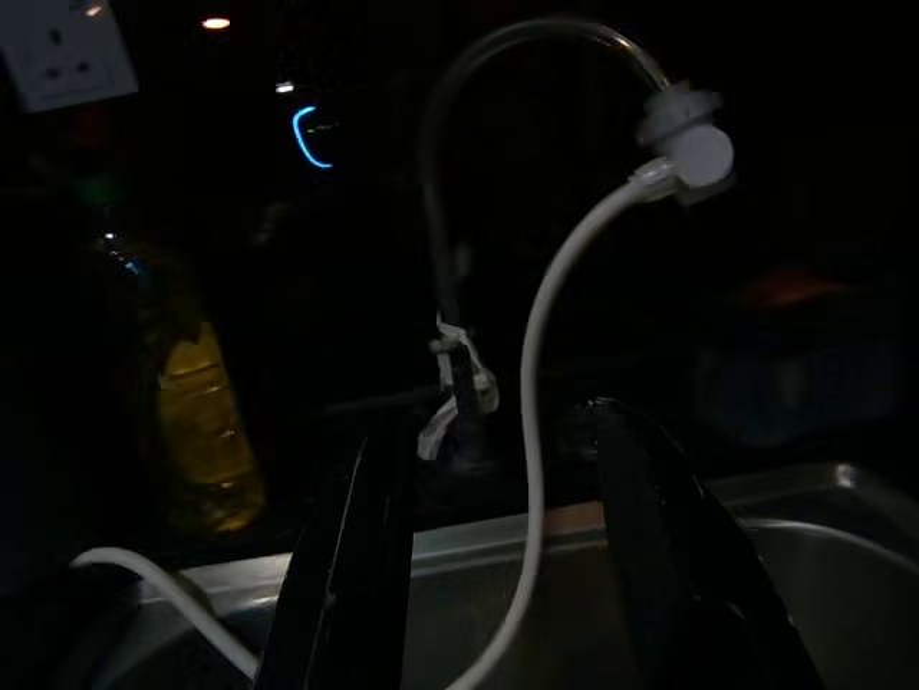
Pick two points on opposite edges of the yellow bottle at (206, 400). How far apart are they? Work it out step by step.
Physical size ≈ 15.9 cm
Opposite edges: (200, 325), (218, 530)
Apparent size = √((218 − 200)² + (530 − 325)²) = 206 px
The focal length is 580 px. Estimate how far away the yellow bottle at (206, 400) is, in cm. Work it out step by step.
Distance from the camera = focal length × physical size / apparent size = 580 × 15.9 / 206 = 44.8 cm
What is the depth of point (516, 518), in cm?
42.2
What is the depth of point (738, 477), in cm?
42.6
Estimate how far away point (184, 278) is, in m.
0.397
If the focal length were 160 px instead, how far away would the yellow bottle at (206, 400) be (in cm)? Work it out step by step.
Distance from the camera = focal length × physical size / apparent size = 160 × 15.9 / 206 = 12.3 cm
